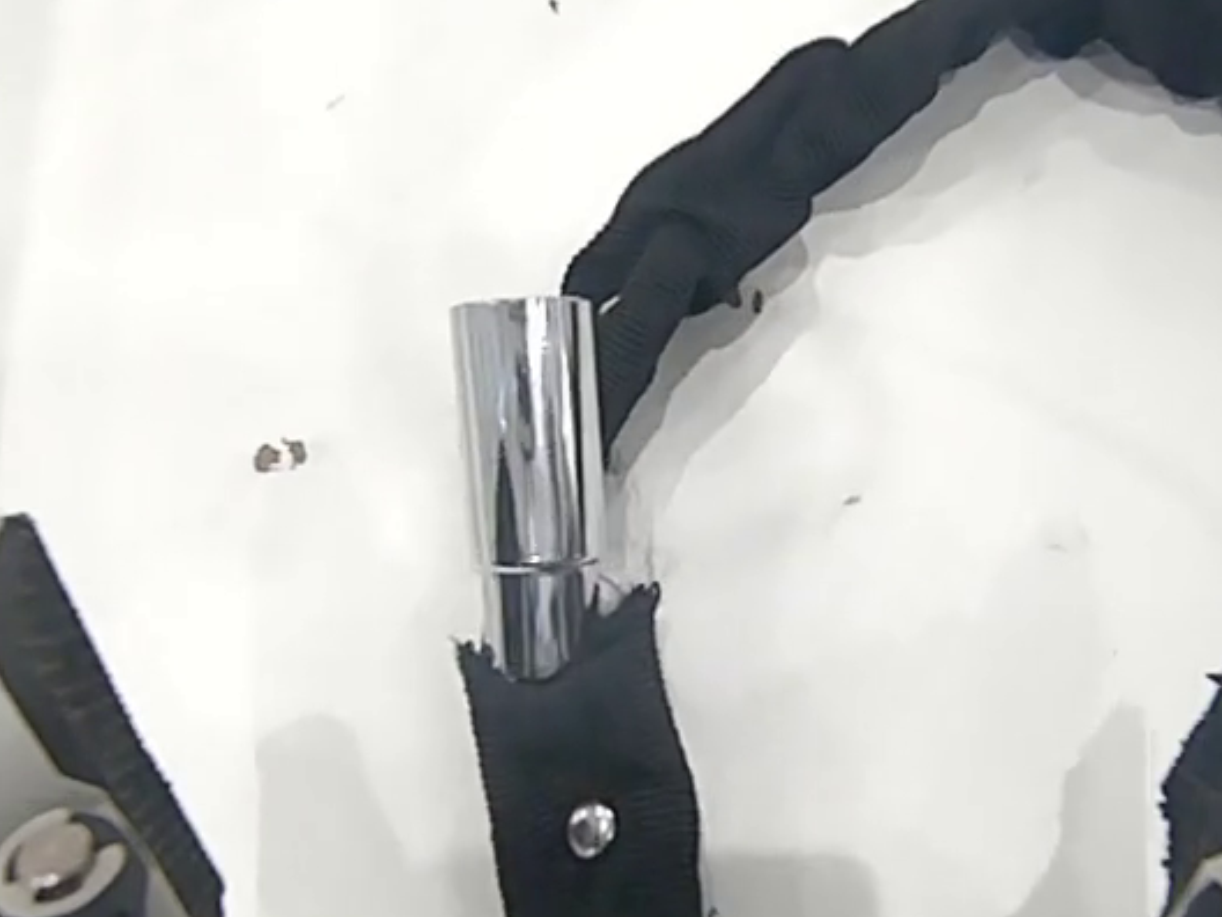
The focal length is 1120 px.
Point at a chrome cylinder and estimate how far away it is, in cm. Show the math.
Location: (524, 466)
Edges: (520, 298), (552, 674)
Span in the image = √((552 − 520)² + (674 − 298)²) = 377 px
Actual span ≈ 4.9 cm
Depth = focal length × actual span / span in the image = 1120 × 4.9 / 377 = 14.6 cm
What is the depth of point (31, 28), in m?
0.232
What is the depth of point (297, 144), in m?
0.210
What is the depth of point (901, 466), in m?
0.172
